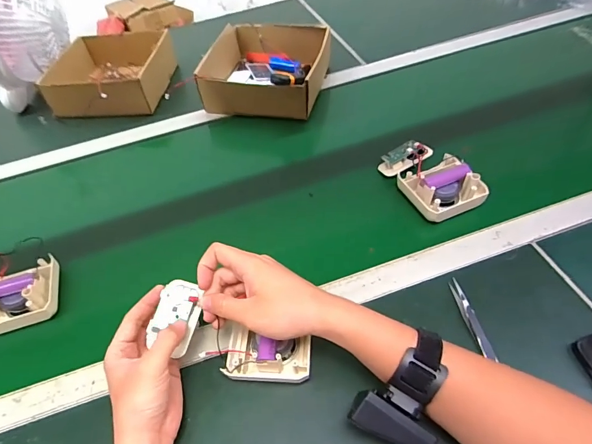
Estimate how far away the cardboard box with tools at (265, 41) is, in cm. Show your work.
Opposite edges: (194, 73), (327, 72)
Physical span ≈ 25.0 cm
Span in pixels = √((327 − 194)² + (73 − 72)²) = 133 px
Focal length ≈ 380 px
Depth = focal length × physical span ÷ span in pixels = 380 × 25.0 ÷ 133 = 71.4 cm
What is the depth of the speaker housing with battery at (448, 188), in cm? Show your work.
Opposite edges: (412, 205), (479, 174)
Physical span ≈ 10.2 cm
Span in pixels = √((479 − 412)² + (205 − 174)²) = 74 px
Depth = focal length × physical span ÷ span in pixels = 380 × 10.2 ÷ 74 = 52.4 cm
